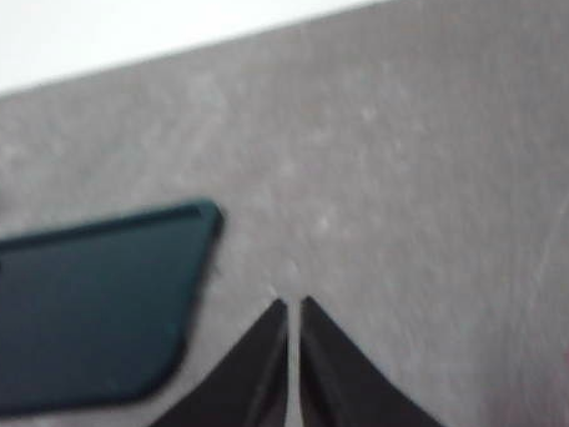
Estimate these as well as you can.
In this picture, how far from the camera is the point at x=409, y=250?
Maybe 32.0 centimeters.
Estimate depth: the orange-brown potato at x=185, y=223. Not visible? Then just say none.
none
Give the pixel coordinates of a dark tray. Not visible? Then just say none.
x=58, y=310
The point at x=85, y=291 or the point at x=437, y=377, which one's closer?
The nearer one is the point at x=437, y=377.
